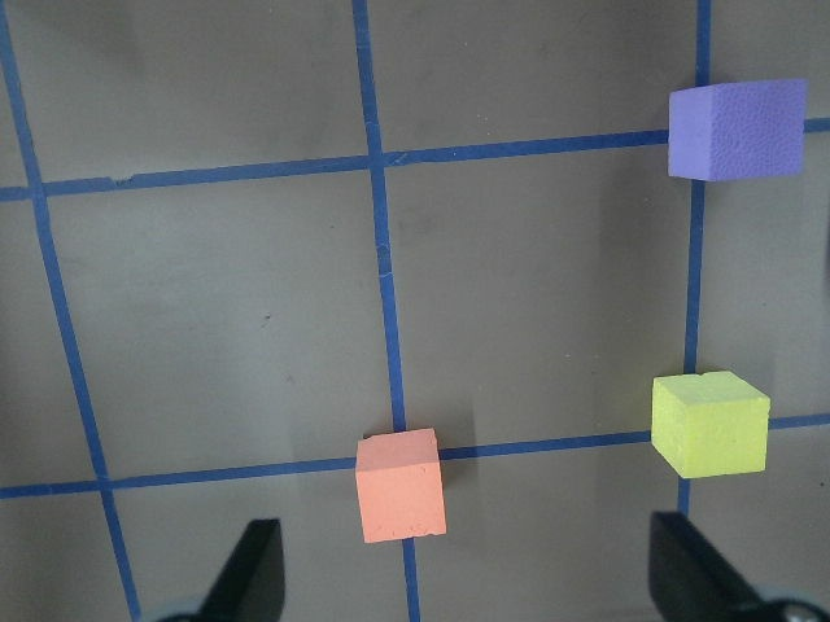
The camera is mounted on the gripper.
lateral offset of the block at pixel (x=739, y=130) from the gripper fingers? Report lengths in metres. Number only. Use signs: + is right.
+0.19
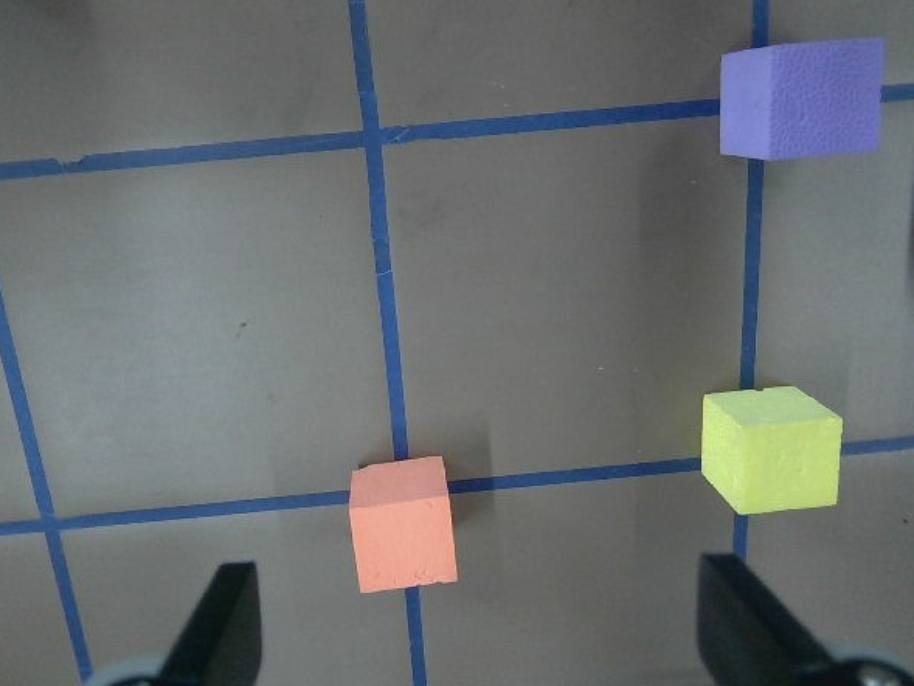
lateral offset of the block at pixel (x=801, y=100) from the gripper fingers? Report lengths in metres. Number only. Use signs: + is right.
+0.19
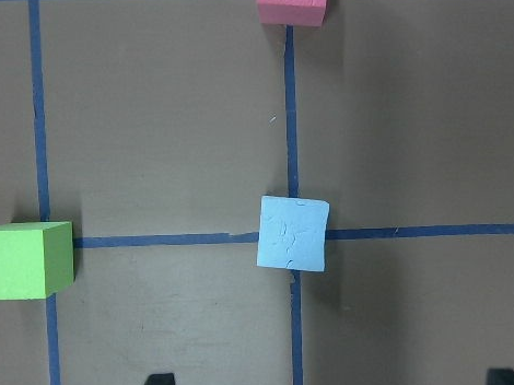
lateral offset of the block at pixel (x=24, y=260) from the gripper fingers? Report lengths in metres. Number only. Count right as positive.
-0.25
